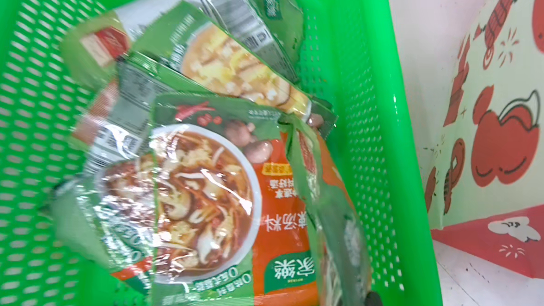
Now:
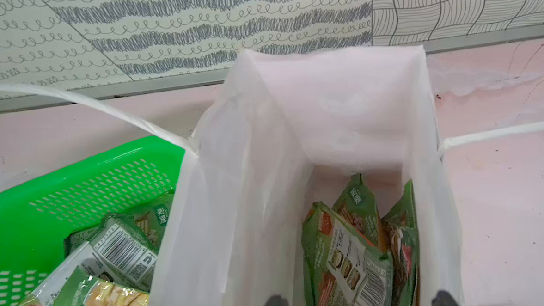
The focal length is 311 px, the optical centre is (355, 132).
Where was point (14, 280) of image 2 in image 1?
[83, 1]
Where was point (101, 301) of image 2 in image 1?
[210, 50]
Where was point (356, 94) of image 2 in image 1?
out of view
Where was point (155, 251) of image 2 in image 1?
[270, 32]
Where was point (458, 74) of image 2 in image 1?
out of view
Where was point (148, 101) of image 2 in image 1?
out of view
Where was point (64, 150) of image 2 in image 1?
out of view
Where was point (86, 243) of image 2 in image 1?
out of view
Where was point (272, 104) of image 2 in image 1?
out of view
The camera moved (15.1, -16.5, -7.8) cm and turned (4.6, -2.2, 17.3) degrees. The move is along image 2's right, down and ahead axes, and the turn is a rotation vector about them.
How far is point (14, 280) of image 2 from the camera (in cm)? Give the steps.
Same point in image 1: (83, 1)
Lens distortion: small, but non-square pixels can throw off triangulation
Depth by eye: about 34.7 cm
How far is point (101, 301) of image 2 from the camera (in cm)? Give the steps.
Same point in image 1: (210, 50)
Lens distortion: small, but non-square pixels can throw off triangulation
Depth by eye: about 31.7 cm
